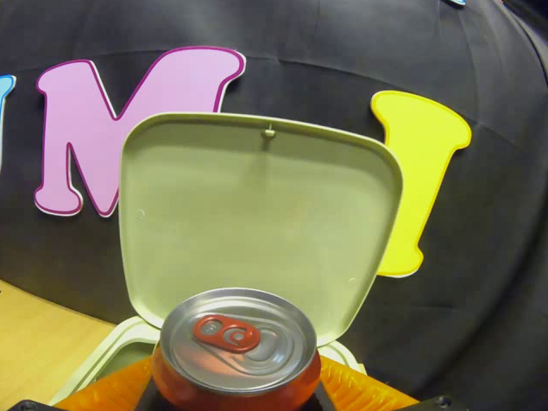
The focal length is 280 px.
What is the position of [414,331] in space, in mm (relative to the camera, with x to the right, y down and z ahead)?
(294, 267, 447)

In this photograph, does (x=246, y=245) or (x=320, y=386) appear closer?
(x=320, y=386)

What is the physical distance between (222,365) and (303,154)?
0.446 feet

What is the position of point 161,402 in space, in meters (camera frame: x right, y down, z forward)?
(-0.044, 0.093, 0.080)

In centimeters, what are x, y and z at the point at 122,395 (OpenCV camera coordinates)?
(-5.8, 8.4, 7.2)

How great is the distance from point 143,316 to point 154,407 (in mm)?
140

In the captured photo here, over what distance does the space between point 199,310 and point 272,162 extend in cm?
10.7

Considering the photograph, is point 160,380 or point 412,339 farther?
point 412,339

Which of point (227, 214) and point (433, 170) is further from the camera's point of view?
point (433, 170)

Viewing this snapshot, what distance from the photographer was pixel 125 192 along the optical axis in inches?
6.59

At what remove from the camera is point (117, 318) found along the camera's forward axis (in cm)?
49.7

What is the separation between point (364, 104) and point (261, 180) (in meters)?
0.242

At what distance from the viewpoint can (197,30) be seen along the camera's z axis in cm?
30.3

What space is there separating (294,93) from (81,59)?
33.9cm

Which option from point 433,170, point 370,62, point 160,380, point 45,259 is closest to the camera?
point 160,380

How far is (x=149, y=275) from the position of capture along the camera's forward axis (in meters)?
0.187

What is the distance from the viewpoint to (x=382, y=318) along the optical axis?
43.5 centimetres

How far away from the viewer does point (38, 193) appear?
14.20 inches

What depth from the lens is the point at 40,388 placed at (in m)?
0.245

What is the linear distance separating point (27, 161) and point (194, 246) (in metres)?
0.431

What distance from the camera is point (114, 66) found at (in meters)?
0.310

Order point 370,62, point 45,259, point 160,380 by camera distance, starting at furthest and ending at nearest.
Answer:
1. point 45,259
2. point 370,62
3. point 160,380

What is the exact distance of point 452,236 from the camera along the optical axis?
0.377 m
